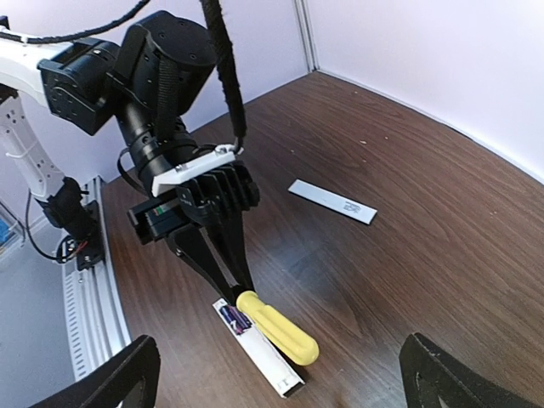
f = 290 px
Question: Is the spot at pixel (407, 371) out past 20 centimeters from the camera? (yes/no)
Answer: No.

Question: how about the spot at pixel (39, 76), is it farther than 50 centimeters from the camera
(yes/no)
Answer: No.

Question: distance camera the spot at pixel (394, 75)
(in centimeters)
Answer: 60.8 centimeters.

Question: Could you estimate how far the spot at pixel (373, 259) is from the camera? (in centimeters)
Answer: 37.1 centimeters.

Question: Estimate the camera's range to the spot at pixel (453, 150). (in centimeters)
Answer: 47.3 centimeters.

